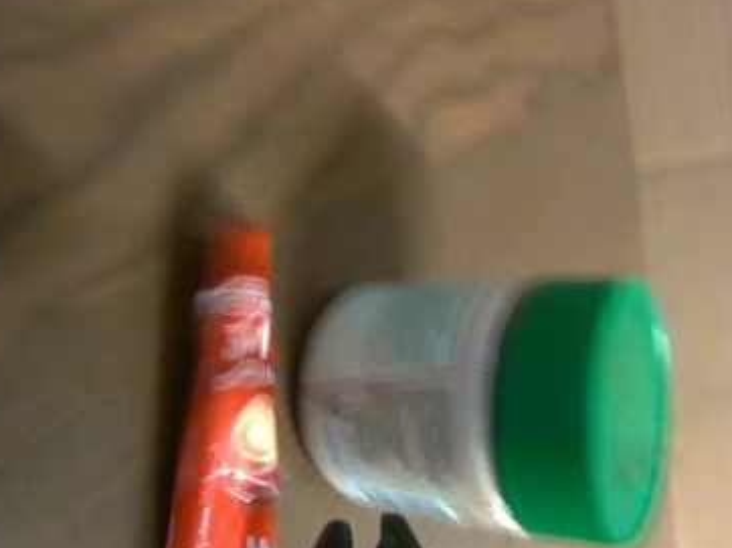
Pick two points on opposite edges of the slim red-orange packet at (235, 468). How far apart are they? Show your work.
True size ≈ 2.3 cm
Endpoints: (180, 461), (276, 474)
Size in pixels = √((276 - 180)² + (474 - 461)²) = 97 px
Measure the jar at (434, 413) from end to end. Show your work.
True size ≈ 9.6 cm
Endpoints: (300, 413), (668, 413)
Size in pixels = 668 - 300 = 368 px
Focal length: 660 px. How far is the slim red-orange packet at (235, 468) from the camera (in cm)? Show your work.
Depth = focal length · true size / size in pixels = 660 · 2.3 / 97 = 15.6 cm
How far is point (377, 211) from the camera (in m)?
0.218
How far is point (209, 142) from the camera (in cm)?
16.3
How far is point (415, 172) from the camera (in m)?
0.238
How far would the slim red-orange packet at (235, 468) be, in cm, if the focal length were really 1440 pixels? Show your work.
Depth = focal length · true size / size in pixels = 1440 · 2.3 / 97 = 34.1 cm
